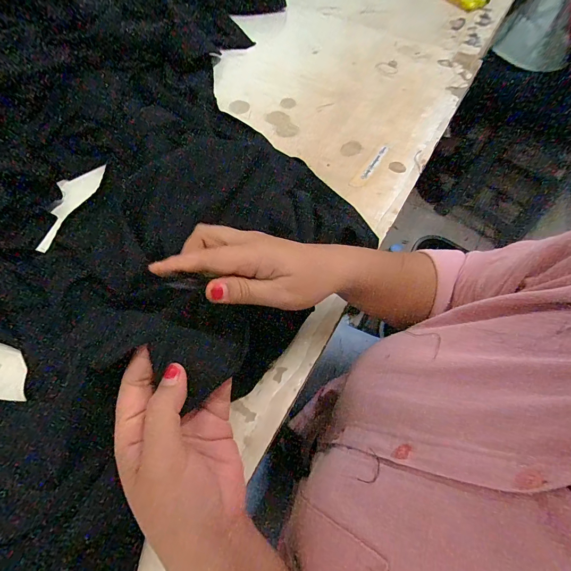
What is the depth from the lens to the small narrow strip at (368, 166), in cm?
54.5
